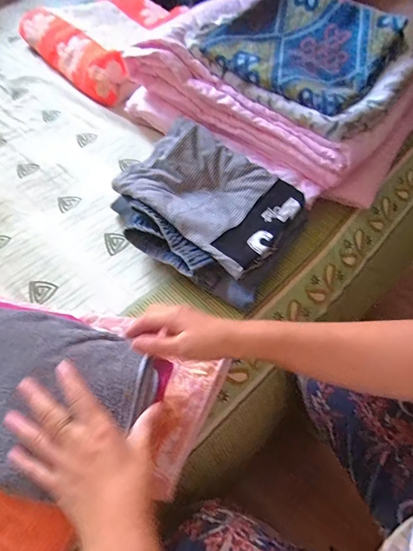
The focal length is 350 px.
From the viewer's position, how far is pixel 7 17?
116.7 cm

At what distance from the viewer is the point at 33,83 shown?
0.931 meters

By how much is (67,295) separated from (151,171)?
0.875 ft

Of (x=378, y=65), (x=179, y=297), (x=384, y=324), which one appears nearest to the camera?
(x=384, y=324)

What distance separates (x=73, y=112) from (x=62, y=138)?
9.5 centimetres

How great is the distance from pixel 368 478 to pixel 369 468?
0.017m

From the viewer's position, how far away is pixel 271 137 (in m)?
0.630

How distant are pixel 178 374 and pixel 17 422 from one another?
0.210 meters

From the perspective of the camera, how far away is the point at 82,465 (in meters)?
0.300

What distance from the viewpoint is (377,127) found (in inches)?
24.41

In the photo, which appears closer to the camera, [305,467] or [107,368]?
[107,368]

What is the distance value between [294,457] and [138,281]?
643mm

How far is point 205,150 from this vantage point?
2.099 ft

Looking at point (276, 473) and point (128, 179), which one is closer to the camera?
point (128, 179)

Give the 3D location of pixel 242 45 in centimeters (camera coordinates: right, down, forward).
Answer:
(6.6, -42.1, 64.8)

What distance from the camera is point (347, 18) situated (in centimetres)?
66.3

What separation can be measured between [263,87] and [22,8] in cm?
113.6

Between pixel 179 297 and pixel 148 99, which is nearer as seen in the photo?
pixel 179 297

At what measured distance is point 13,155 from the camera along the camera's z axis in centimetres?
77.3

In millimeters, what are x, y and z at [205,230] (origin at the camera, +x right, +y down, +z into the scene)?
(-1, -72, 571)

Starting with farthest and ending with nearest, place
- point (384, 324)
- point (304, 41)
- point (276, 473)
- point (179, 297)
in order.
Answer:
point (276, 473)
point (304, 41)
point (179, 297)
point (384, 324)

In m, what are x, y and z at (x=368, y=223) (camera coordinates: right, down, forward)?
(0.299, -0.096, 0.649)

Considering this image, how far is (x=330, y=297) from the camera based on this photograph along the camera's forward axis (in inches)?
23.53
